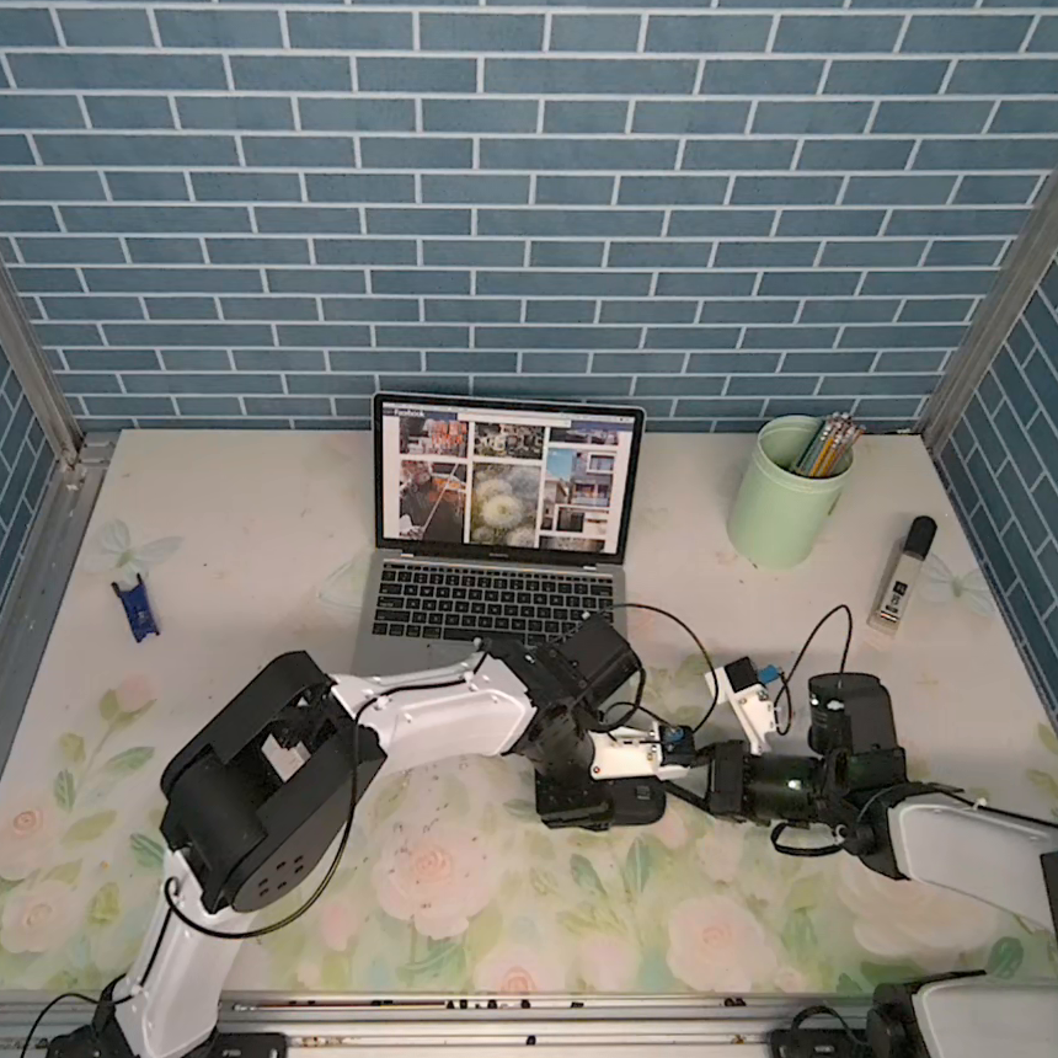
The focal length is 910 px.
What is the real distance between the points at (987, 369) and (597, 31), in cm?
67.1
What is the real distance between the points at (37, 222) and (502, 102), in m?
0.534
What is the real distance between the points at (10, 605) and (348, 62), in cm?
74.9
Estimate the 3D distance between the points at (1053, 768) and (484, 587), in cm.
62.7
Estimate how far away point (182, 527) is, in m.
1.132
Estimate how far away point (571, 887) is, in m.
0.859
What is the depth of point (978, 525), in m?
1.177
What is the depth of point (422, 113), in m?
0.921
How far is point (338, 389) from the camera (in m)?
1.209
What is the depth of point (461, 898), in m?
0.850
